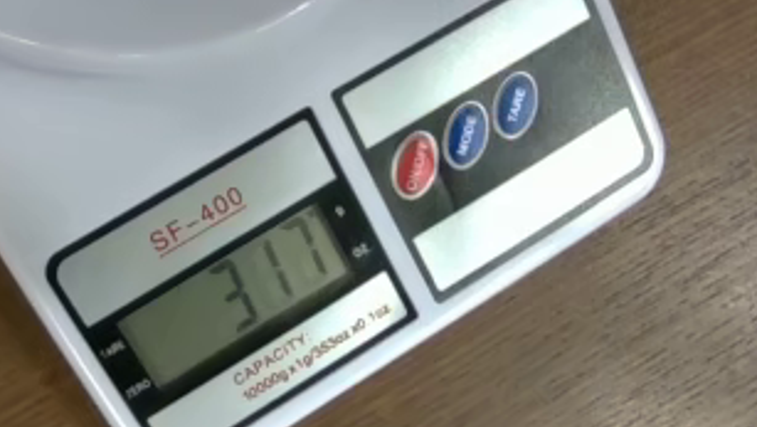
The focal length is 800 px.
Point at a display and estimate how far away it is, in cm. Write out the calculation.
Position in the image: (284, 265)
Endpoints: (138, 355), (335, 237)
Size in the image = sqrt((335 - 138)**2 + (355 - 237)**2) = 230 px
Real size ~ 5.1 cm
Distance from the camera = focal length * real size / size in the image = 800 * 5.1 / 230 = 17.7 cm
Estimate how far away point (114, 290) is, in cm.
17.3
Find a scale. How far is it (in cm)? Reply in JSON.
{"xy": [284, 114], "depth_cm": 17.6}
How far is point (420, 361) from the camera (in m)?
0.207
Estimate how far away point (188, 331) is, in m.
0.178
